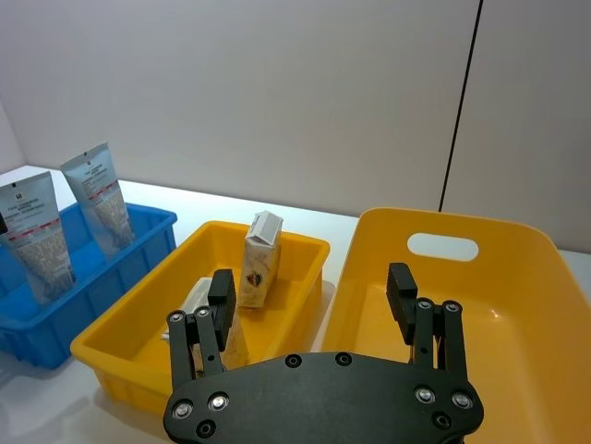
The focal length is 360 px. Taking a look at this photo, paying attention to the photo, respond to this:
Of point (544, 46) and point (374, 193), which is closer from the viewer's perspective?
point (544, 46)

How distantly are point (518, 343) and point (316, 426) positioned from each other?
0.387 metres

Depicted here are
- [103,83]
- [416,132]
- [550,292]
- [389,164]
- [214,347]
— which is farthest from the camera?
[103,83]

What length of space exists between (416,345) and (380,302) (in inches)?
13.02

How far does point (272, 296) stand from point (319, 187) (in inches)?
10.32

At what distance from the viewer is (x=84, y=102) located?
0.735 m

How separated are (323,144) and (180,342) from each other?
1.688ft

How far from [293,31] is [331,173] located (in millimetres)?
233

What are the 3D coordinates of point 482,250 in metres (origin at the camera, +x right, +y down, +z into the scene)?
(0.221, 0.034, 0.430)

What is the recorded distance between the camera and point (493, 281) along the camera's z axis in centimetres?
44.0

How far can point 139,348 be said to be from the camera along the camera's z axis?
393 millimetres

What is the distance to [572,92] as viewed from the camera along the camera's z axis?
1.521 ft

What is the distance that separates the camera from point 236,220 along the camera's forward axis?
645 millimetres

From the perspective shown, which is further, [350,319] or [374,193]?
[374,193]

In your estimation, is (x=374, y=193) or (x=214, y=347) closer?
(x=214, y=347)

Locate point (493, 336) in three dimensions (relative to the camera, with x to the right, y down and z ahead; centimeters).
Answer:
(22.6, 13.2, 41.5)

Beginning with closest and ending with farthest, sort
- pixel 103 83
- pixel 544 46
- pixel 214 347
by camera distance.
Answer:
pixel 214 347, pixel 544 46, pixel 103 83

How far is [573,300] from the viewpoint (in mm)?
318

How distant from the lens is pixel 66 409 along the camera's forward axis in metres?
0.343

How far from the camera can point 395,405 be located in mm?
105

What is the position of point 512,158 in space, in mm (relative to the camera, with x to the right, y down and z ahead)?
(316, -93, 530)

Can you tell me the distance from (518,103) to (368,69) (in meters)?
0.210

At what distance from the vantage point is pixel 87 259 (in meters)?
0.538
